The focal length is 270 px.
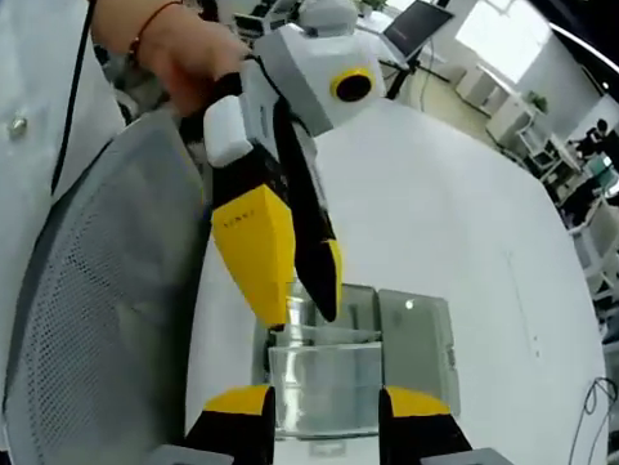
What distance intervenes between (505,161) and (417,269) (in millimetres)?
783

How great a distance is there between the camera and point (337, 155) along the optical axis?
488mm

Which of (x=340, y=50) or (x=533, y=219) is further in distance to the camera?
(x=533, y=219)

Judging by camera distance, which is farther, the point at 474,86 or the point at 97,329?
the point at 474,86

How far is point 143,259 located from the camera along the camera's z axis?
0.238 m

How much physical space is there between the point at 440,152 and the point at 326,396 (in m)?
0.631

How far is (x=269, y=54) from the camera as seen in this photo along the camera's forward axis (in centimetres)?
13.0

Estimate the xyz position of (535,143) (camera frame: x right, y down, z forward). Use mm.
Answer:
(2731, -1226, 2365)

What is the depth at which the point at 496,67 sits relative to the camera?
11.168 ft

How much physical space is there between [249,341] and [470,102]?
16.332 feet

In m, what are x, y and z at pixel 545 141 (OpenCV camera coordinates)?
(2.790, -1.248, 2.241)

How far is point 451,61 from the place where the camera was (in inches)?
142.63

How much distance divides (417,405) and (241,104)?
0.134 metres

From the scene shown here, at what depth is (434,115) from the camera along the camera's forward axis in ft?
8.956

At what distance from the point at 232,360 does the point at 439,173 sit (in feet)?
1.841

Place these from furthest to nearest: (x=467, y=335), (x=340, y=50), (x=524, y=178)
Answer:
1. (x=524, y=178)
2. (x=467, y=335)
3. (x=340, y=50)

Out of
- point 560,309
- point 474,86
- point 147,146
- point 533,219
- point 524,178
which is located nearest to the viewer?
point 147,146

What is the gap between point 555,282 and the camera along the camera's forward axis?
0.507 metres

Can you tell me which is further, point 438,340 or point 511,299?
point 511,299

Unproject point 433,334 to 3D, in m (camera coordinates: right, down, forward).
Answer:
(0.157, 0.127, 0.303)

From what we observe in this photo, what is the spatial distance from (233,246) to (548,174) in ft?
12.780

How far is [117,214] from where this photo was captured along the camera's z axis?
0.204 m

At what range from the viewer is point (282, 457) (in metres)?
0.205
